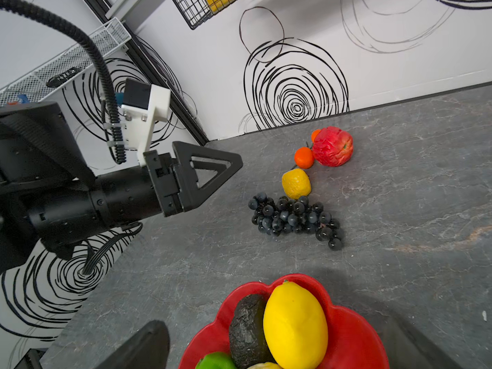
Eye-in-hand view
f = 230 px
Input: In the gripper frame, how far must I translate up or down so I'm aligned with the dark avocado seen at 249,350? (Unit: inches)
Output: 7 down
Input: Where does the red apple seen at 332,144 sit laterally compared with the fingertips? (Unit: inches)
Output: 4 right
Input: hand lined up w/ the lemon seen at 293,320 to within 2 in? Return a boolean.
Output: False
Input: For alignment with the dark avocado seen at 249,350, would you move the gripper left or right?
Output: left
Input: The lemon seen at 293,320 — how far ahead of the fingertips along the approach axis? (Unit: inches) Leave out the unit.
Output: 4
